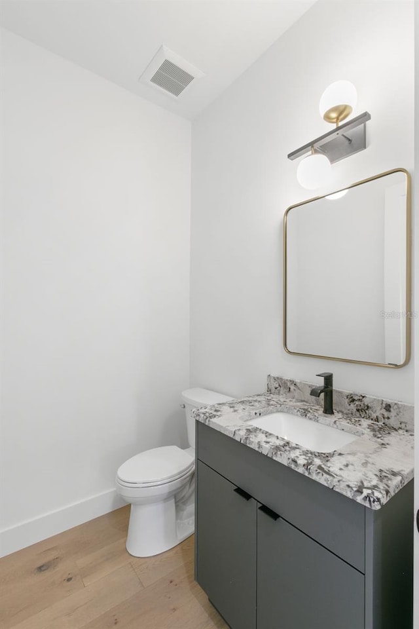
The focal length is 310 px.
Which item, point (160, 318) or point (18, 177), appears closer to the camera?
point (18, 177)

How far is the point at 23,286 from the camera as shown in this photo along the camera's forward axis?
68.7 inches

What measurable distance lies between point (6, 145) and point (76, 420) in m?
1.63

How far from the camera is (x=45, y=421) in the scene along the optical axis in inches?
71.7

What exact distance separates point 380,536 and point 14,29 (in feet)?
8.99

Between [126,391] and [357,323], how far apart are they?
5.03 ft

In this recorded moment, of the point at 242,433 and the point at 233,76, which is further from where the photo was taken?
the point at 233,76

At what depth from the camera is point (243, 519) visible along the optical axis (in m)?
1.12

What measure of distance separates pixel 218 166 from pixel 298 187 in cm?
78

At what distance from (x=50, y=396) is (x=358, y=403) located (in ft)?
5.47

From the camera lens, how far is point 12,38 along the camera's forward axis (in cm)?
170

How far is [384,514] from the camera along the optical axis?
782 mm

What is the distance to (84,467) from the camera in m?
1.96

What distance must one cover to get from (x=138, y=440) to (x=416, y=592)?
6.28ft

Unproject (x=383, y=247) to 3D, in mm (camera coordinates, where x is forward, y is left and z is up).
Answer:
(1261, -712, 271)

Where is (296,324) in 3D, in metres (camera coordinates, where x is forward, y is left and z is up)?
(1.61, -0.45, -0.05)

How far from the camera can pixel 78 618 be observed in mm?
1313

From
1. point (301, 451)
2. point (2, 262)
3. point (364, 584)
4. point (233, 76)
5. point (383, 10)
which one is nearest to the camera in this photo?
point (364, 584)

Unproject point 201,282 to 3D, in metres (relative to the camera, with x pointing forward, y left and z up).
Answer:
(2.34, 0.06, 0.24)

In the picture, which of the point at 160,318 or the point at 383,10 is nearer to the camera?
the point at 383,10

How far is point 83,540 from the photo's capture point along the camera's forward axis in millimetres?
1791

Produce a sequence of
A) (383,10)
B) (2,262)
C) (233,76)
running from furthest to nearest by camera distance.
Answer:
(233,76) → (2,262) → (383,10)

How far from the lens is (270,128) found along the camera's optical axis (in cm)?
178
